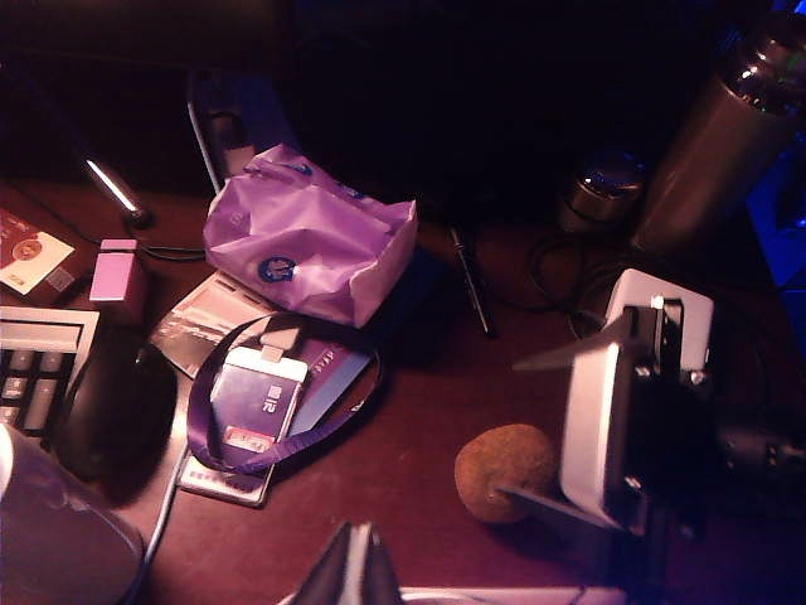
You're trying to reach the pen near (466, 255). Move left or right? Right
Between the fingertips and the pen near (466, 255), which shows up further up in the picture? The pen near (466, 255)
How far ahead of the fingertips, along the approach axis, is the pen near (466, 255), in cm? 40.7 cm
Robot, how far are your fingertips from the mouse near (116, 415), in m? 0.334 m
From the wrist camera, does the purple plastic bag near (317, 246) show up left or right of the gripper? Left
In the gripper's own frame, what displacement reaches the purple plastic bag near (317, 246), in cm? Left 6.2 cm, down 8.1 cm and forward 30.9 cm
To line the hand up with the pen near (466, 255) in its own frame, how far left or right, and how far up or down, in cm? Right 5.3 cm and down 13.1 cm
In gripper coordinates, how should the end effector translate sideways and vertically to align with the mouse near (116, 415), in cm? Left 18.5 cm and down 16.4 cm
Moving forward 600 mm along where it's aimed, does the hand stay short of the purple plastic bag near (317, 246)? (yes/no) No
